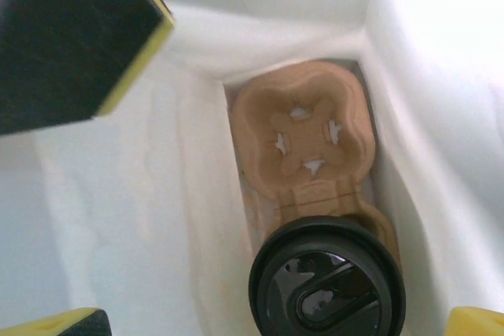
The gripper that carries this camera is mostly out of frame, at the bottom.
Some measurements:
### How far forward is the brown moulded-pulp carrier seen at (298, 132), measured from the fingertips along where the gripper points, in metres? Use a full sentence.
For the fingertips to be even with the brown moulded-pulp carrier seen at (298, 132), the arm must advance 0.232 metres.

### For the brown moulded-pulp carrier seen at (298, 132), what's the left/right correction for the gripper, in metres? Use a full sentence.
The lateral offset of the brown moulded-pulp carrier seen at (298, 132) from the gripper fingertips is 0.023 metres right.

